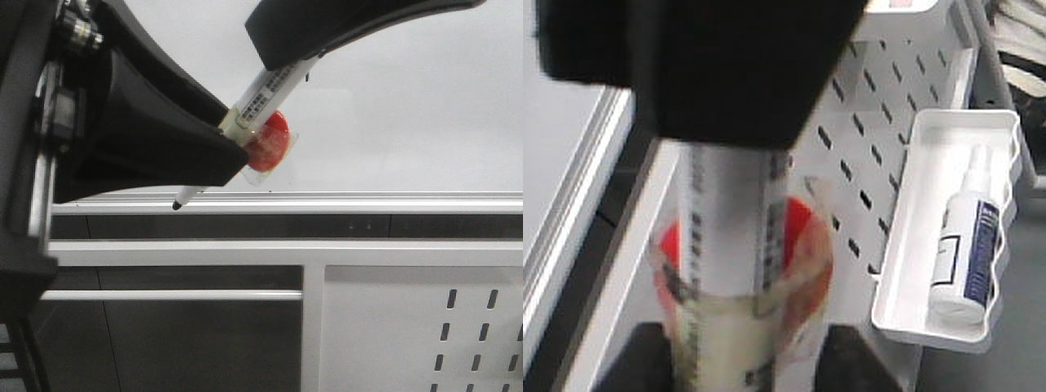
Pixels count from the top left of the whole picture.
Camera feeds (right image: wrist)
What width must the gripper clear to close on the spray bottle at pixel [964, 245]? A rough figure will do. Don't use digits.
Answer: Four centimetres.
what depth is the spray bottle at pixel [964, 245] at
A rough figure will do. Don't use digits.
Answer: Fifty-eight centimetres.
